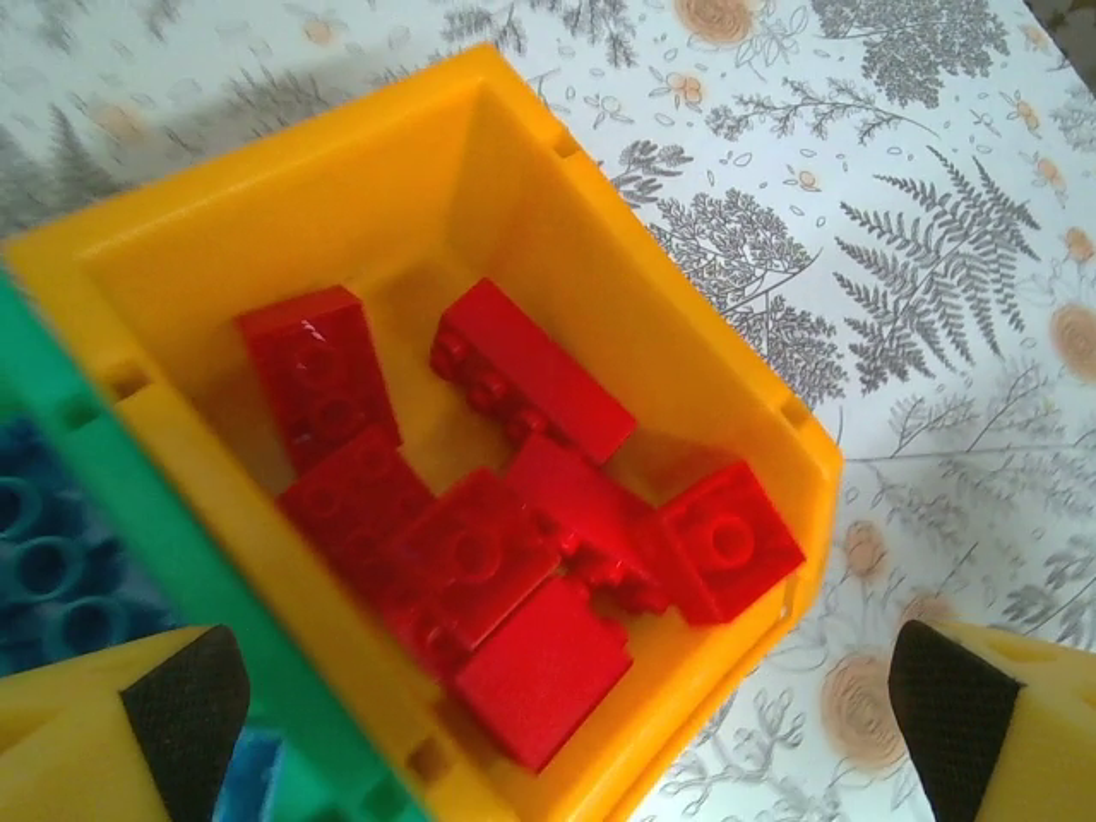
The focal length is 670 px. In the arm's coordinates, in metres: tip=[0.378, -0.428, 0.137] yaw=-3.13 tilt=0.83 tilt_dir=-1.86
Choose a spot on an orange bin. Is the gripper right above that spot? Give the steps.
Orange bin: at (685, 326)
Spot straight below the gripper: (474, 652)
Gap right in the image ~ 0.044 m
Gap up in the image ~ 0.075 m
Image right, in the arm's axes = (cos(yaw), sin(yaw)) = (cos(-3.13), sin(-3.13)) = (-1.000, -0.012)
Image up, in the arm's axes = (-sin(yaw), cos(yaw)) = (0.012, -1.000)
Move = gap right * image right + gap up * image up = 0.044 * (-1.000, -0.012) + 0.075 * (0.012, -1.000) = (-0.043, -0.076) m
New position = tip + move = (0.378, -0.428) + (-0.043, -0.076) = (0.335, -0.504) m
Length of the move = sqrt((-0.043)**2 + (-0.076)**2) = 0.087 m
Lined up (within 0.02 m)? 0.087 >= 0.02, so no
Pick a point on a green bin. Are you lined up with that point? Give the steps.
Green bin: at (156, 512)
Spot straight below the gripper: (474, 652)
Gap right in the image ~ -0.065 m
Gap up in the image ~ 0.025 m
Image right, in the arm's axes = (cos(yaw), sin(yaw)) = (cos(-3.13), sin(-3.13)) = (-1.000, -0.012)
Image up, in the arm's axes = (-sin(yaw), cos(yaw)) = (0.012, -1.000)
Move = gap right * image right + gap up * image up = -0.065 * (-1.000, -0.012) + 0.025 * (0.012, -1.000) = (0.065, -0.024) m
New position = tip + move = (0.378, -0.428) + (0.065, -0.024) = (0.443, -0.452) m
Length of the move = sqrt(0.065**2 + (-0.024)**2) = 0.069 m
Lined up (within 0.02 m)? 0.069 >= 0.02, so no
